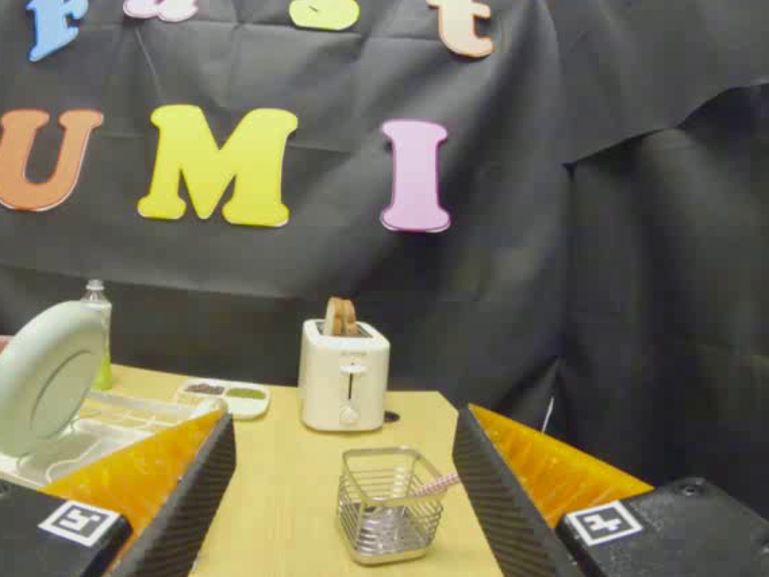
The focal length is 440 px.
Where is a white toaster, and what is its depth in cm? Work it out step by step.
Position in the image: (342, 369)
Endpoints: (299, 373), (386, 379)
Size in pixels = √((386 - 299)² + (379 - 373)²) = 87 px
Real size ≈ 12.6 cm
Distance = focal length × real size / size in pixels = 440 × 12.6 / 87 = 63.7 cm
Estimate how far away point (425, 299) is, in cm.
94.7
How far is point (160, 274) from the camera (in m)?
0.869
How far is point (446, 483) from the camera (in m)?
0.278
